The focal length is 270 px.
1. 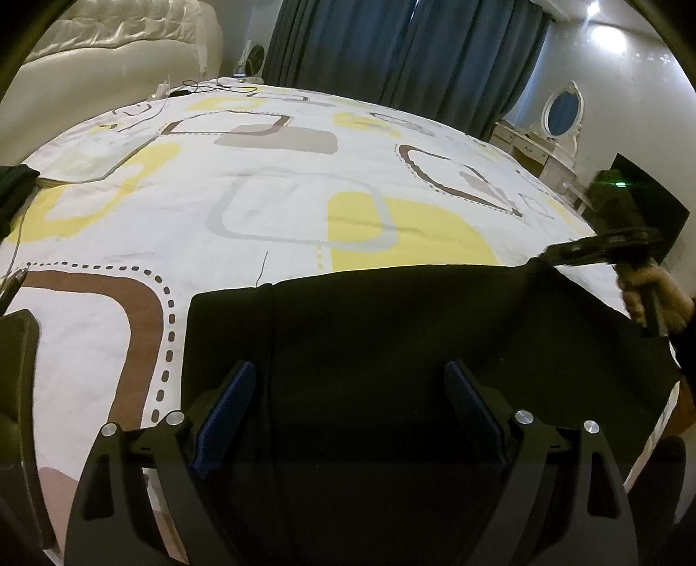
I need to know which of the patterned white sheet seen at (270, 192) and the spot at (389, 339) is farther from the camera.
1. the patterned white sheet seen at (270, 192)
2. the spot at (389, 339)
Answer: 1.
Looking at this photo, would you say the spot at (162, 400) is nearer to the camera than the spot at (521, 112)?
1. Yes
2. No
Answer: 1.
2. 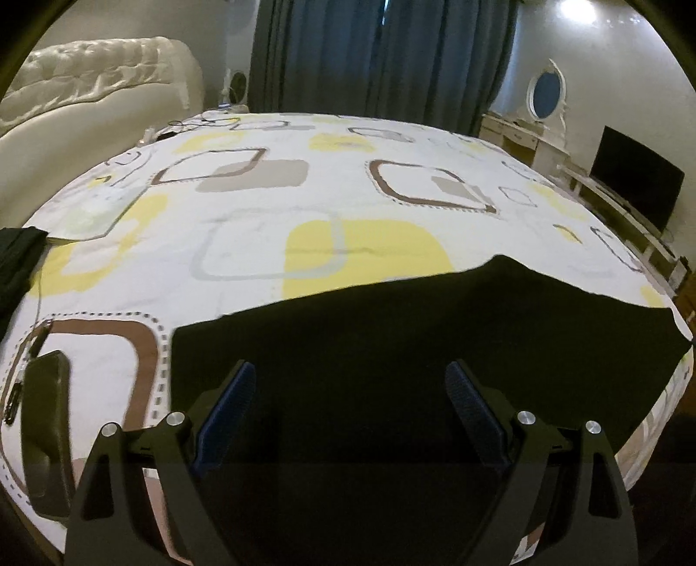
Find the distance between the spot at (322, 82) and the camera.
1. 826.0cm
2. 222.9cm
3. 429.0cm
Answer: 2.
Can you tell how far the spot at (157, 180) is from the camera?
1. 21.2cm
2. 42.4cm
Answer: 2.
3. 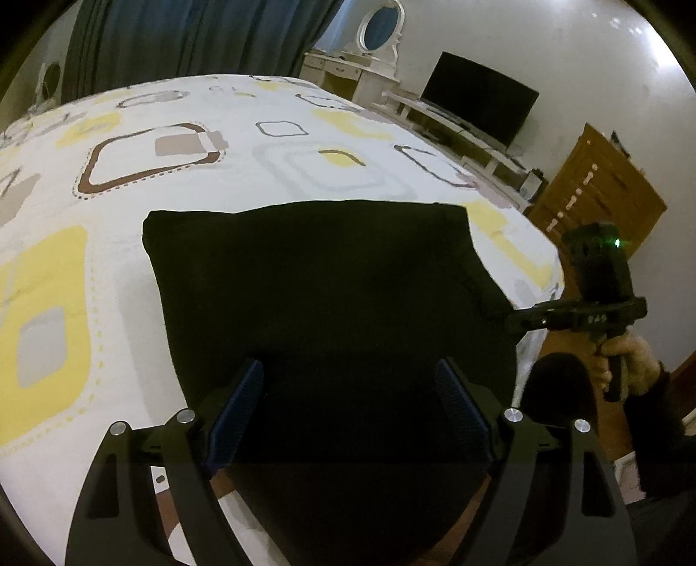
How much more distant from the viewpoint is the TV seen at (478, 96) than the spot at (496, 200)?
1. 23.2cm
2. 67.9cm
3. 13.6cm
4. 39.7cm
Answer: 2.
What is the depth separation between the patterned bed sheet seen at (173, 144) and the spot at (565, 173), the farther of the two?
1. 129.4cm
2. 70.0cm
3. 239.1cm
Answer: 2.
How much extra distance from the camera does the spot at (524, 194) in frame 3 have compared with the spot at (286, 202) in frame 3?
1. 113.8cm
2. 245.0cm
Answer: 1.
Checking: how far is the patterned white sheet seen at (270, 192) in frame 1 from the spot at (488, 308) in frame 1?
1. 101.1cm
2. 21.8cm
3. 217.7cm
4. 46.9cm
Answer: 2.
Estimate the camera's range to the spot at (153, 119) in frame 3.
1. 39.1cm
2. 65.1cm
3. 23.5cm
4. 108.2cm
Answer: 1.
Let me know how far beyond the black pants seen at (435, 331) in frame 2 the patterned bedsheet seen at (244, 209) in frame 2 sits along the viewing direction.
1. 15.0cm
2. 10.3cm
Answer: 1.
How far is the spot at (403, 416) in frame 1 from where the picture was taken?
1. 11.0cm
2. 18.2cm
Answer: 1.
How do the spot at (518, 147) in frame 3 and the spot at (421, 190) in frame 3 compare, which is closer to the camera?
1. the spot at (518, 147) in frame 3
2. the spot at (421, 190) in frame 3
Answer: 2.
